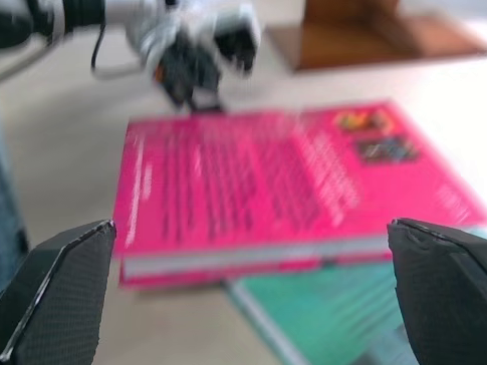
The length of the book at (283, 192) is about 26cm.
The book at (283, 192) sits 30cm from the camera.
